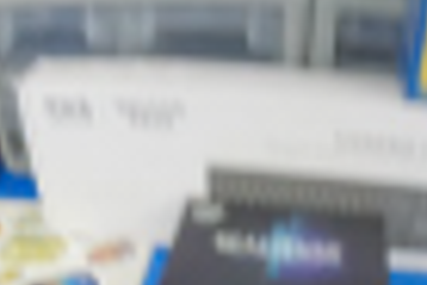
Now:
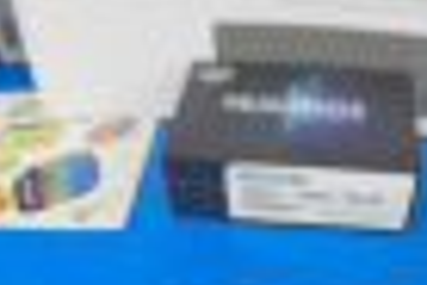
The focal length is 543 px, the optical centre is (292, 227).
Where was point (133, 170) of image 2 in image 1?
out of view
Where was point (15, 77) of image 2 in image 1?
[21, 188]
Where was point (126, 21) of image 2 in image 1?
[128, 156]
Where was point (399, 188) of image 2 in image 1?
out of view
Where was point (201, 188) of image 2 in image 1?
out of view
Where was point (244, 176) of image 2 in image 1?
out of view
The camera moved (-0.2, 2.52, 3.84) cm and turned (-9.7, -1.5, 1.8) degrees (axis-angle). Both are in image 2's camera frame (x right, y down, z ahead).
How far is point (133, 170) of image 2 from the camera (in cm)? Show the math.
In image 1: out of view, so can't triangulate
Depth ≈ 35.8 cm
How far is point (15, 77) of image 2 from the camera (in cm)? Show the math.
In image 1: (21, 188)
Lens distortion: too large to triangulate
Depth ≈ 43.8 cm
